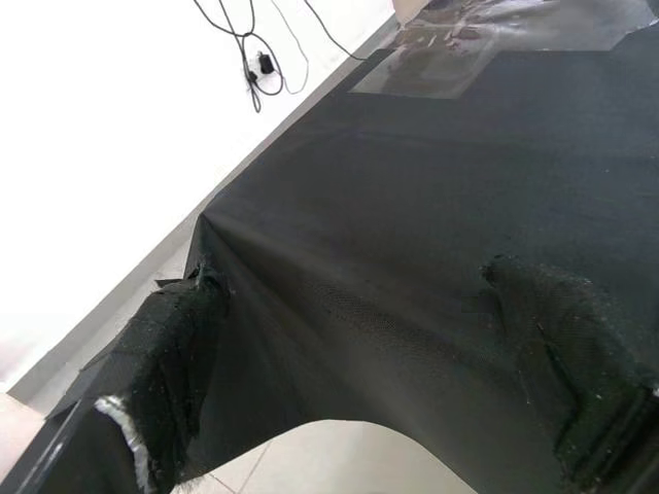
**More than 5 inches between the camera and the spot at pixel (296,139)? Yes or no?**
yes

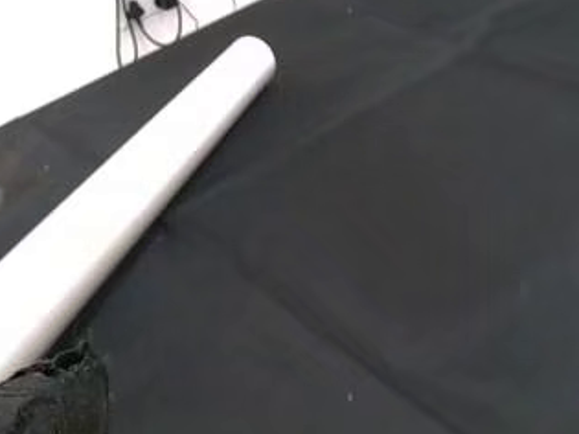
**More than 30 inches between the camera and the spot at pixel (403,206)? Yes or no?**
no

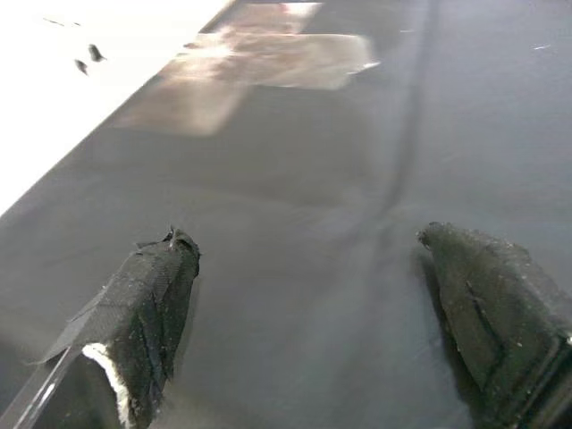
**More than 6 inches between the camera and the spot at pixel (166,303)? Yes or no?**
no

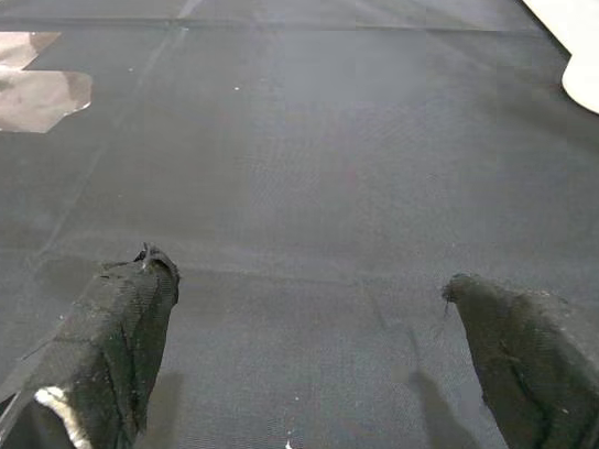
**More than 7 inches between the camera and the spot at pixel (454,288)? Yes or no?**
no

